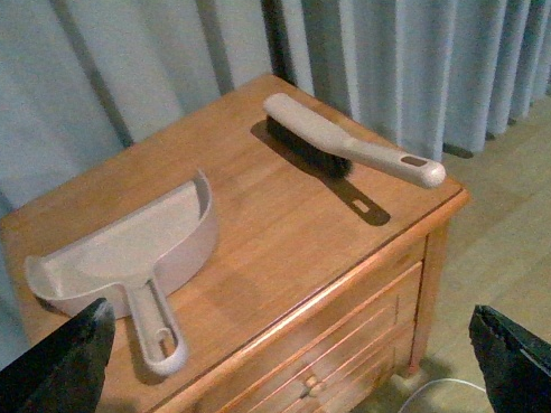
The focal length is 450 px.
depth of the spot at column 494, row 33 The spot at column 494, row 33 has a depth from the camera of 97.2 cm.
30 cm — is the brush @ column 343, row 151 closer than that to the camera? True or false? False.
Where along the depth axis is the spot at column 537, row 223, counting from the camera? The distance from the camera to the spot at column 537, row 223 is 104.8 cm.
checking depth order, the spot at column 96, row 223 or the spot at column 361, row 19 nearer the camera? Between the spot at column 96, row 223 and the spot at column 361, row 19, the lens is nearest to the spot at column 96, row 223.
